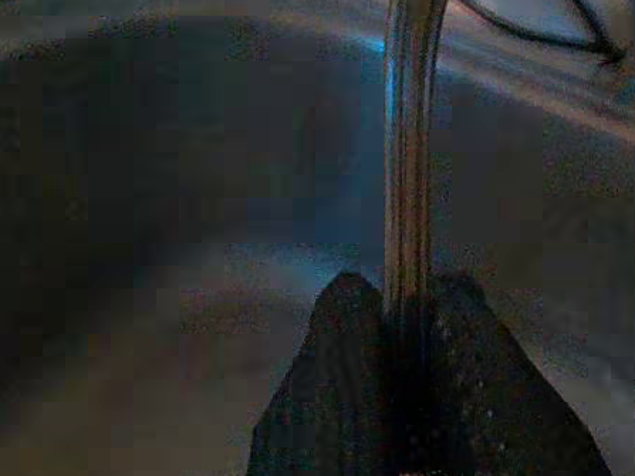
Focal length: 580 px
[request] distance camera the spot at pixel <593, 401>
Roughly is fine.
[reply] around 33 centimetres
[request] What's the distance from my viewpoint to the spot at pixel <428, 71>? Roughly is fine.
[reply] around 9 centimetres
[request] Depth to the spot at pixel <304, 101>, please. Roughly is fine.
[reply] around 30 centimetres
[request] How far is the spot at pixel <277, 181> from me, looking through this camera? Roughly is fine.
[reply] around 32 centimetres
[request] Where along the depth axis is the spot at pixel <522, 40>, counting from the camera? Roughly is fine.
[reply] around 31 centimetres
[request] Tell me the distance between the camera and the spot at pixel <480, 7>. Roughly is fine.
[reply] around 33 centimetres
